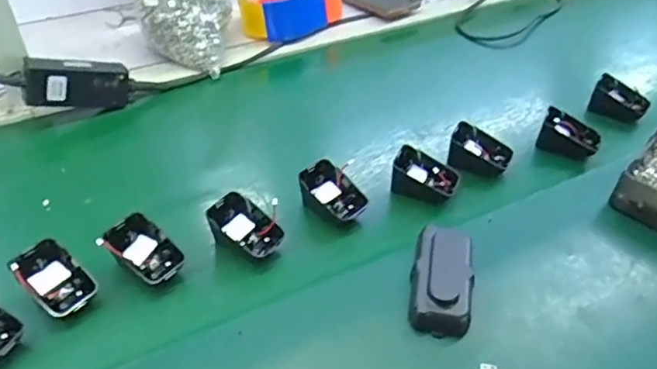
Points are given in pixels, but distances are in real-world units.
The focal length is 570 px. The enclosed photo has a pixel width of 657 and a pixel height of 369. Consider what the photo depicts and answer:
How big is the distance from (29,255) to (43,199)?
12.4 cm

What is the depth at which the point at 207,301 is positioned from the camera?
50.0 centimetres

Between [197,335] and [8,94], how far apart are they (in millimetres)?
438

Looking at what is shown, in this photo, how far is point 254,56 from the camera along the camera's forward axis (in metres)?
0.819

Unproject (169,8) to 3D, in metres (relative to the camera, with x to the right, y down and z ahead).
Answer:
(-0.212, -0.236, 0.764)

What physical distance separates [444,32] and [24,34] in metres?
0.672

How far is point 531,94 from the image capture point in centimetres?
76.3

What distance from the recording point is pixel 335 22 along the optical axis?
88.1 centimetres

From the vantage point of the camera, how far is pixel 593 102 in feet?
2.430

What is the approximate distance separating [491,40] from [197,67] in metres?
0.470

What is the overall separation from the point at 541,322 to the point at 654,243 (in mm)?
166

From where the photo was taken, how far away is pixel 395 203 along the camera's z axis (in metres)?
0.606

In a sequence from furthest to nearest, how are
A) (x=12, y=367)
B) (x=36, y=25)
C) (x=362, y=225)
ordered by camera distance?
1. (x=36, y=25)
2. (x=362, y=225)
3. (x=12, y=367)

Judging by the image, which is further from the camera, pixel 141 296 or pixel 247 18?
pixel 247 18

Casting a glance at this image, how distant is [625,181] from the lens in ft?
1.874

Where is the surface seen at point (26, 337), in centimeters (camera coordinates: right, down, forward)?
(-24.2, 12.3, 45.9)

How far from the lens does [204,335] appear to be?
474 mm

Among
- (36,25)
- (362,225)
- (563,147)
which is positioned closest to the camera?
(362,225)

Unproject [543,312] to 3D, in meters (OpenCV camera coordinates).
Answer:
(0.188, 0.111, 0.500)

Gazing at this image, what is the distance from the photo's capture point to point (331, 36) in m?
0.871

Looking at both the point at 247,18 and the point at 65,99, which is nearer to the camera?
the point at 65,99

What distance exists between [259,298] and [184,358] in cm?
8.4

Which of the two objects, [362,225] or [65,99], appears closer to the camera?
[362,225]
